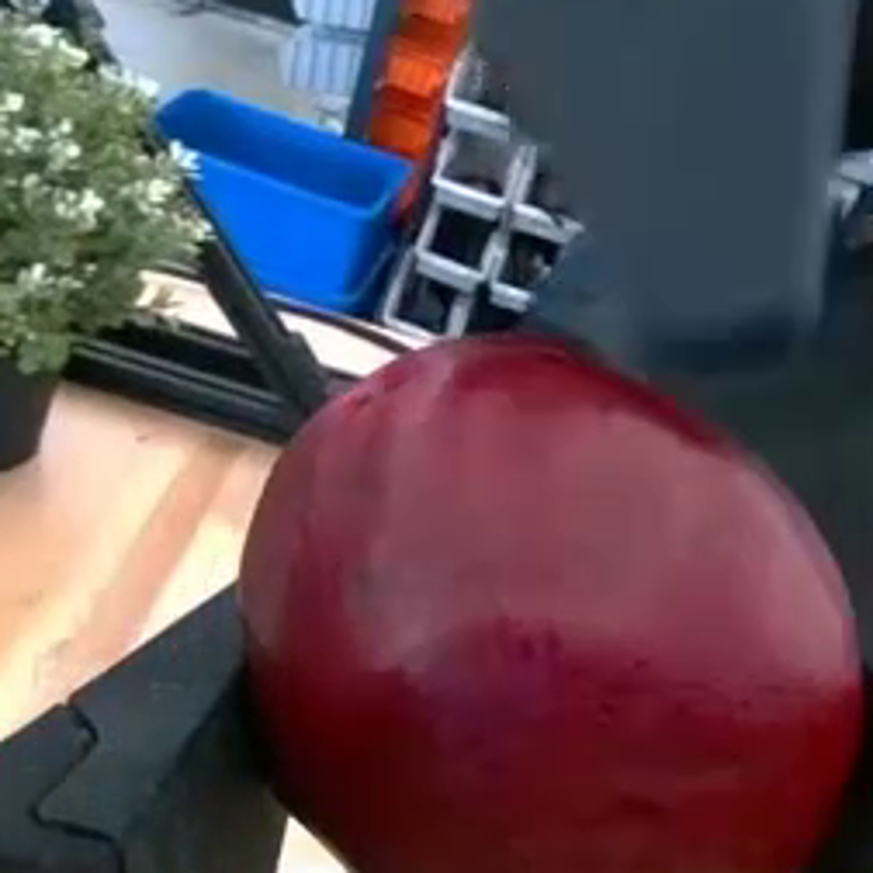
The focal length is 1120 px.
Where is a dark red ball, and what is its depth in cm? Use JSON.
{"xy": [556, 663], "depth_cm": 6.8}
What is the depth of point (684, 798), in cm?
6.9
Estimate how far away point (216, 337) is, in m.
0.69
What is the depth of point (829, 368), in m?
0.15
